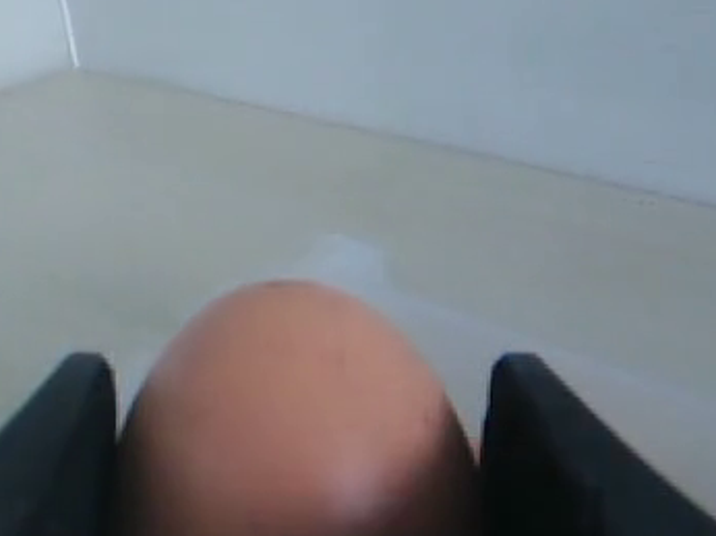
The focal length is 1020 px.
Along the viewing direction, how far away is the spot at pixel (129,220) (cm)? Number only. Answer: 56.8
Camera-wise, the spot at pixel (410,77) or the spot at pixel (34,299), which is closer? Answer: spot at pixel (34,299)
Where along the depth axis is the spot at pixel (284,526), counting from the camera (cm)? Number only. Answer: 10.1
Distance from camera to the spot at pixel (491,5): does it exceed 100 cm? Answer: no
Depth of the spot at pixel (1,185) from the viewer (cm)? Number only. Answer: 64.2
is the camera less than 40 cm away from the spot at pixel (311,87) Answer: no
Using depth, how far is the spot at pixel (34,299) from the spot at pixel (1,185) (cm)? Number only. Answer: 18.2
